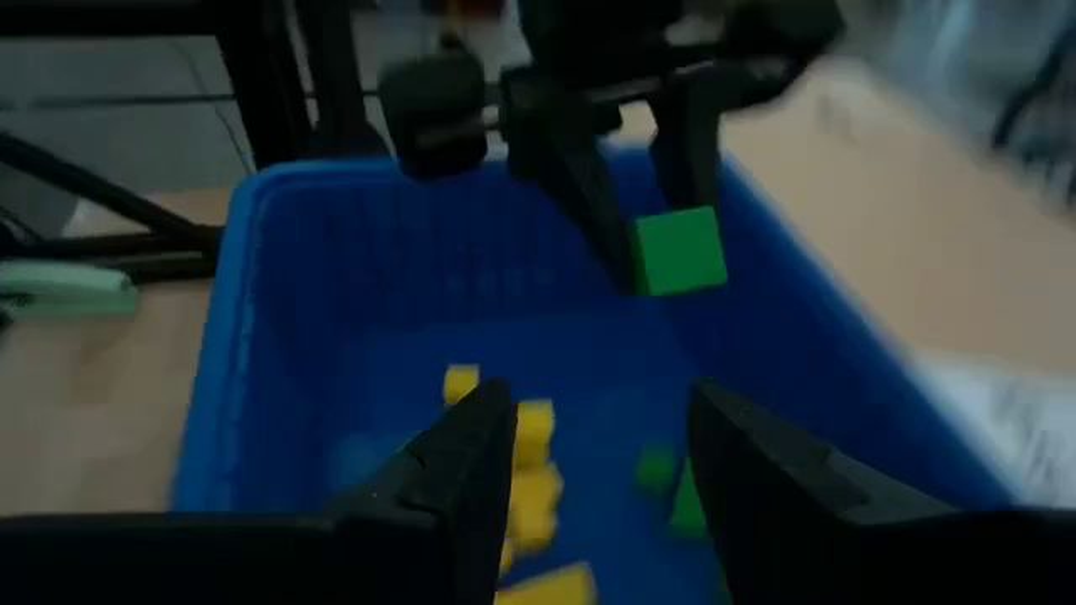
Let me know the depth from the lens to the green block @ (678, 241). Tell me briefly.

The depth of the green block @ (678, 241) is 22.0 cm.

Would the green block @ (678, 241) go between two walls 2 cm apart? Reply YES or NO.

NO.

